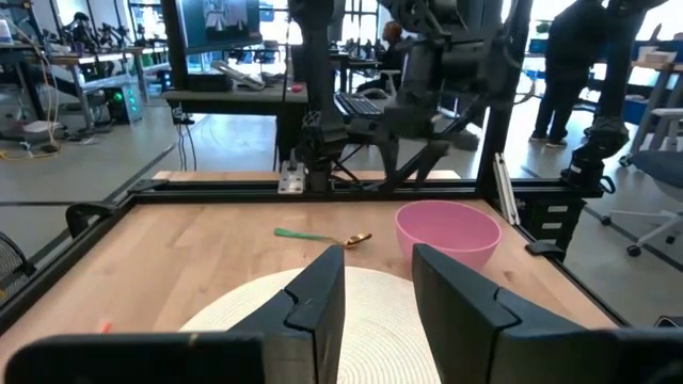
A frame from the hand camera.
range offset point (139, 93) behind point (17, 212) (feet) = 8.4
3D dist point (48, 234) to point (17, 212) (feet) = 1.7
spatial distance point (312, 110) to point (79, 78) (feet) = 16.0
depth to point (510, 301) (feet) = 0.2
